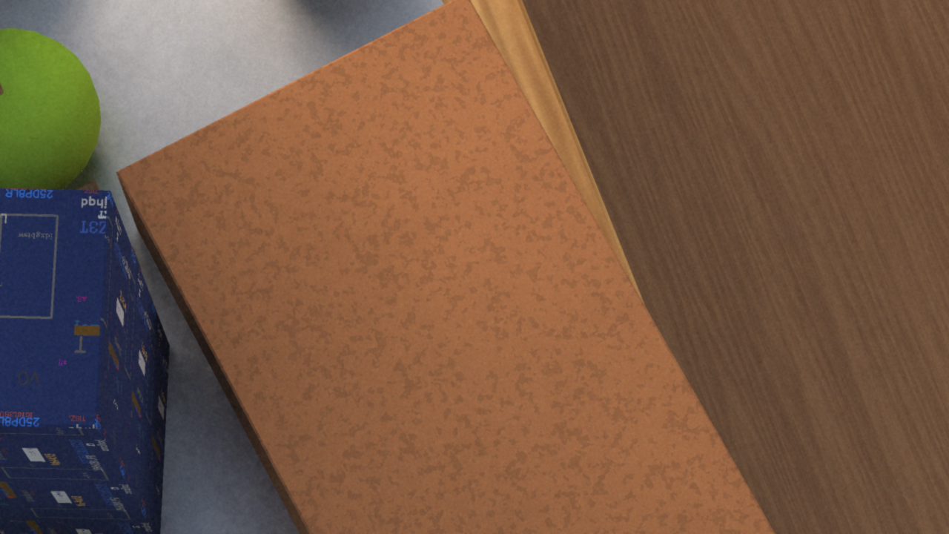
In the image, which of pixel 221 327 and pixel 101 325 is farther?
pixel 221 327

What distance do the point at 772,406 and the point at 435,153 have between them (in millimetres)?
982

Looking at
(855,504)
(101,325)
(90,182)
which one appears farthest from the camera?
(855,504)

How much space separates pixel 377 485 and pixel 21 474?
0.12 m

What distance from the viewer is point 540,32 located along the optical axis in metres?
2.13

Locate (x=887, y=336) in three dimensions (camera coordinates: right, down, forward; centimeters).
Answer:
(26.6, 4.5, 208.0)

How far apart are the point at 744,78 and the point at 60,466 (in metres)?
1.16

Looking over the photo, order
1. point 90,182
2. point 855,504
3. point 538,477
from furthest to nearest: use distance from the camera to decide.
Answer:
point 855,504 > point 90,182 > point 538,477

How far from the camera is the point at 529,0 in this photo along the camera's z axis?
2138mm

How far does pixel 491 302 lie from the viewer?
1103 millimetres

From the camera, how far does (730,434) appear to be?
2064mm

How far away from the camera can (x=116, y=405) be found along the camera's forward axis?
101.1cm

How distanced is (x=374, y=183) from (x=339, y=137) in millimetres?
21

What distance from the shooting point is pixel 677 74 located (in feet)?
6.97

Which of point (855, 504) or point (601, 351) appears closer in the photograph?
point (601, 351)

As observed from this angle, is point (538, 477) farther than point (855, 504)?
No

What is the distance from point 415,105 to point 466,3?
0.04m

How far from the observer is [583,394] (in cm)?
109.5

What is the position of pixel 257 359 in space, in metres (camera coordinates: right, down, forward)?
(-0.074, 0.031, 1.098)

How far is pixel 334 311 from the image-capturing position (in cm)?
110.2

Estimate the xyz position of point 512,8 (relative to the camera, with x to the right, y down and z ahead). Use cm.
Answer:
(1.4, -9.7, 121.1)

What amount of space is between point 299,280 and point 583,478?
118 millimetres

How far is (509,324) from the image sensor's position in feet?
3.61
